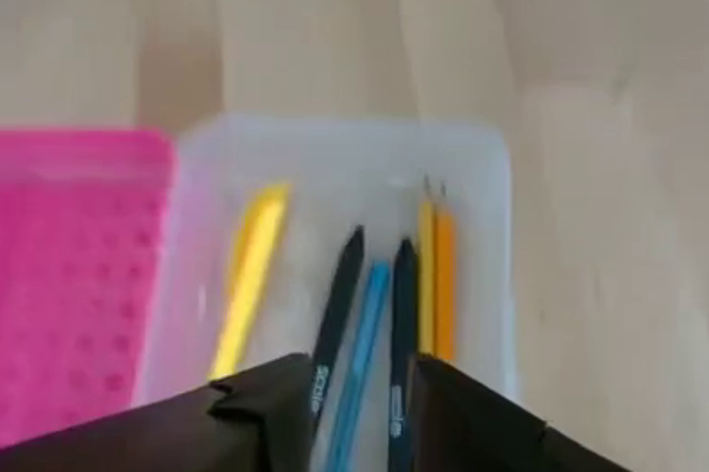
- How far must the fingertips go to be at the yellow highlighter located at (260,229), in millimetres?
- about 149 millimetres
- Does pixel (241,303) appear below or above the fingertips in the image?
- above
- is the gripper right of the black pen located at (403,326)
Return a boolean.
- false
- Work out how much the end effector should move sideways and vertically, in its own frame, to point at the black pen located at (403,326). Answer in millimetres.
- right: 27 millimetres; down: 38 millimetres
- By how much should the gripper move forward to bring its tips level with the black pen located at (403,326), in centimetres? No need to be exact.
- about 11 centimetres
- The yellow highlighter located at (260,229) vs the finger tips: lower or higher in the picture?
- higher
